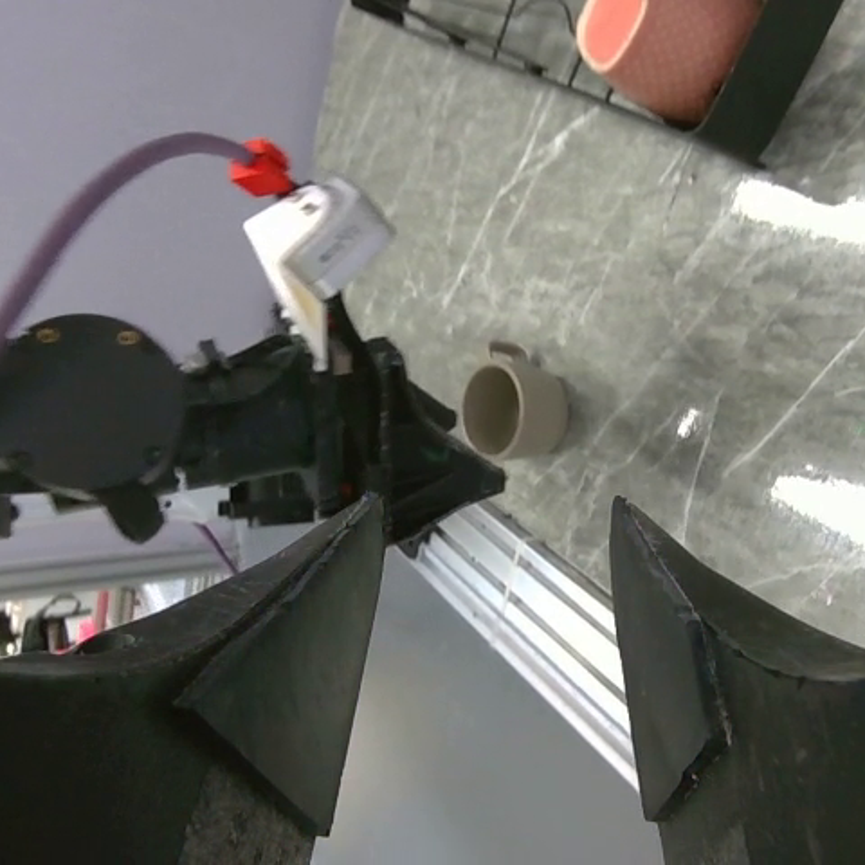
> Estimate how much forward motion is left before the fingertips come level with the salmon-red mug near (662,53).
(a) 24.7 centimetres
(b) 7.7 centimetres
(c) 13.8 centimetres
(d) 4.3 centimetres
(a)
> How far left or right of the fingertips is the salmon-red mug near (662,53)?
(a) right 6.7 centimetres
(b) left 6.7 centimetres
(a)
